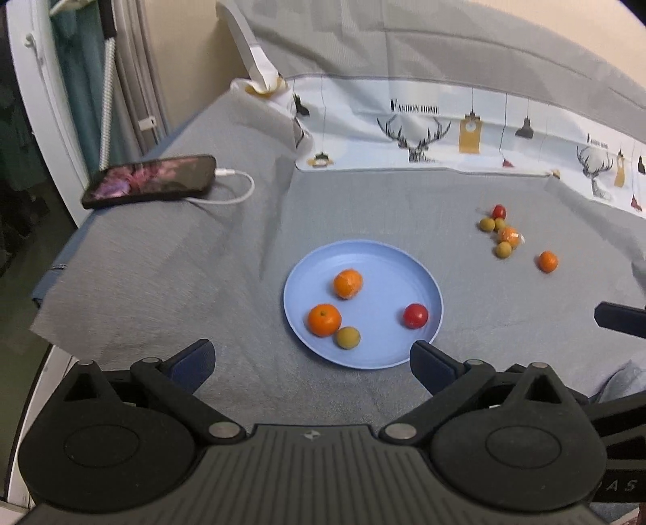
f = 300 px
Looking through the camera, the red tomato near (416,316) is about 13.5 inches away.
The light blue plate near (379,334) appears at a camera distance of 13.7 inches.
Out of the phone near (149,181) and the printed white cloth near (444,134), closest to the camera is the phone.
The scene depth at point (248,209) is 14.6 inches.
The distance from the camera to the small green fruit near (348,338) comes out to 12.9 inches.
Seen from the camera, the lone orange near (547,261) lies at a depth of 15.8 inches.
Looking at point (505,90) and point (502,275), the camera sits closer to point (502,275).
